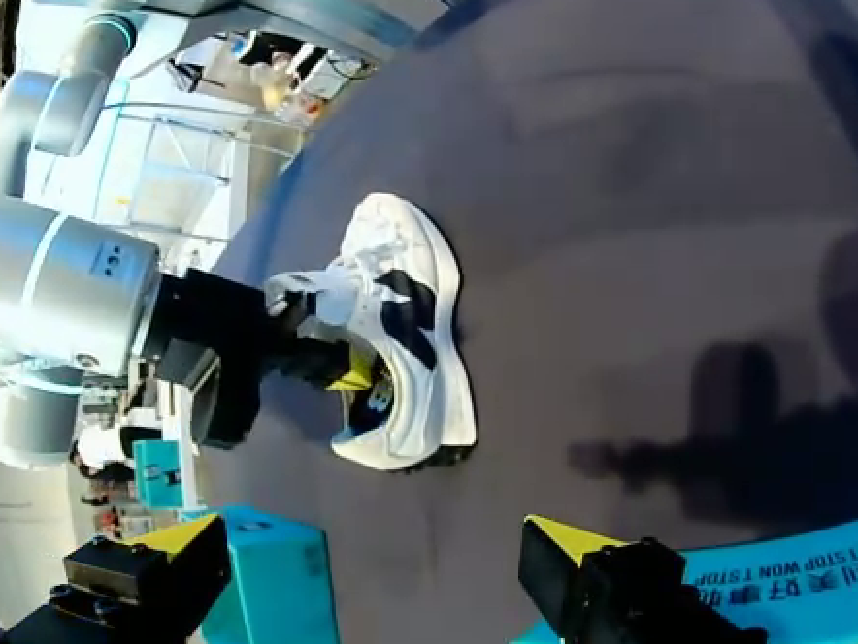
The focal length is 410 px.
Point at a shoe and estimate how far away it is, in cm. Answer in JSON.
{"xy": [385, 295], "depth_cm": 35.8}
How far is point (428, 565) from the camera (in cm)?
40.0
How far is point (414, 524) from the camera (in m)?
0.421
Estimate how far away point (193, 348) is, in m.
0.246
